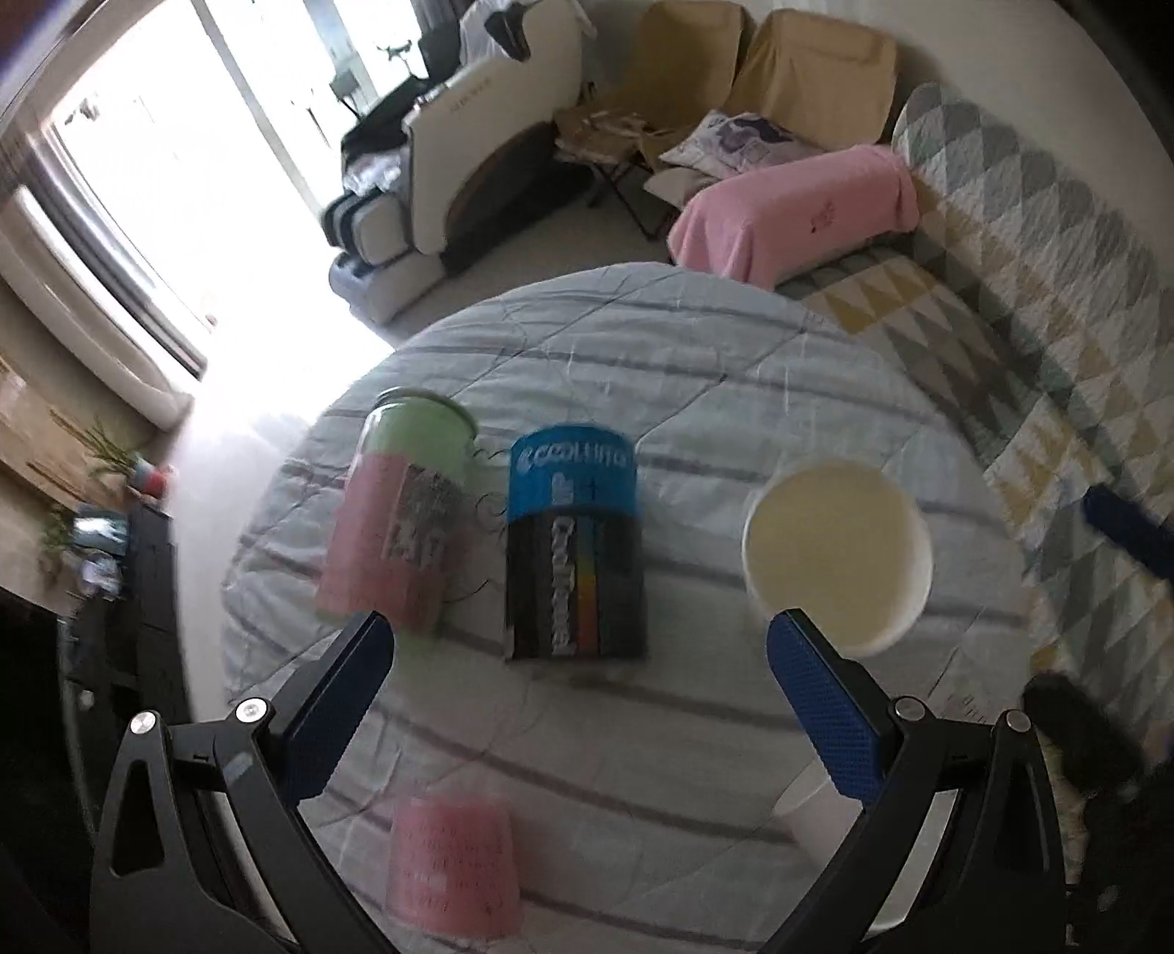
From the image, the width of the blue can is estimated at 6 centimeters.
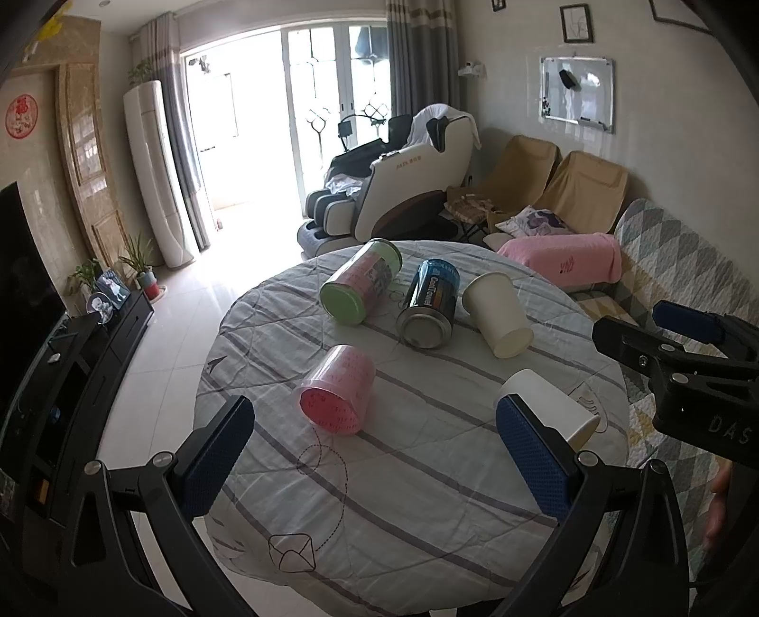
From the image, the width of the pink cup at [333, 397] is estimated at 8 centimeters.
